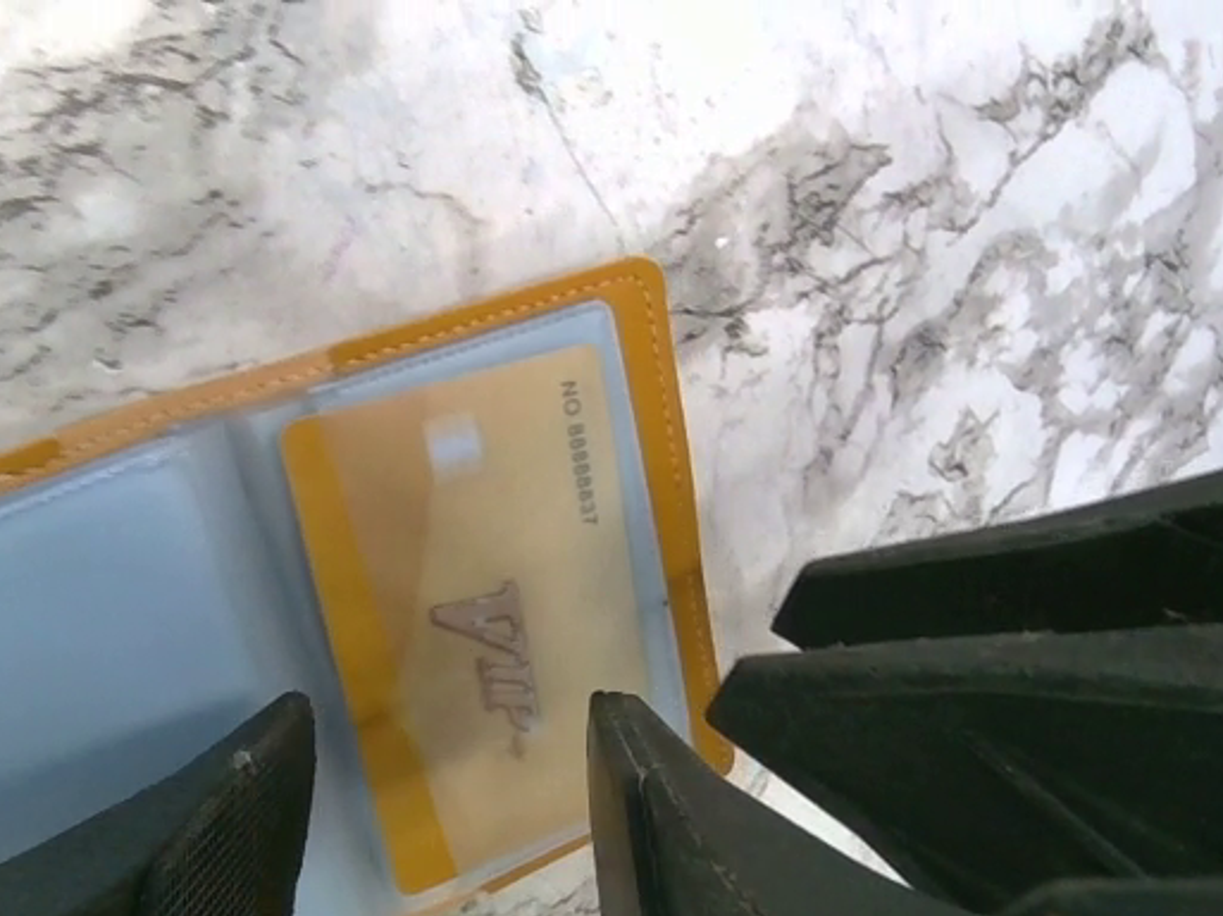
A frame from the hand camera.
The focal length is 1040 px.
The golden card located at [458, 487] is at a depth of 16.2 cm.
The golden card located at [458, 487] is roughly 5.4 cm across.
